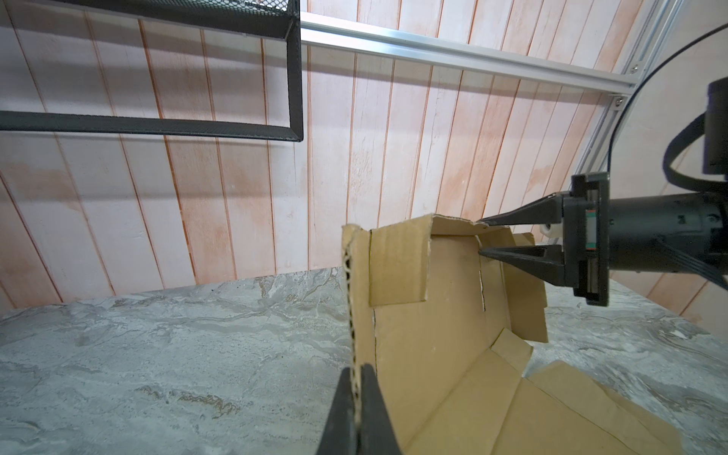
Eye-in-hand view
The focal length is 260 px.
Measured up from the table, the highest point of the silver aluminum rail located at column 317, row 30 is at 15 inches.
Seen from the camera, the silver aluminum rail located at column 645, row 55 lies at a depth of 21 inches.
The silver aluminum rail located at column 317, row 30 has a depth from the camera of 14 inches.
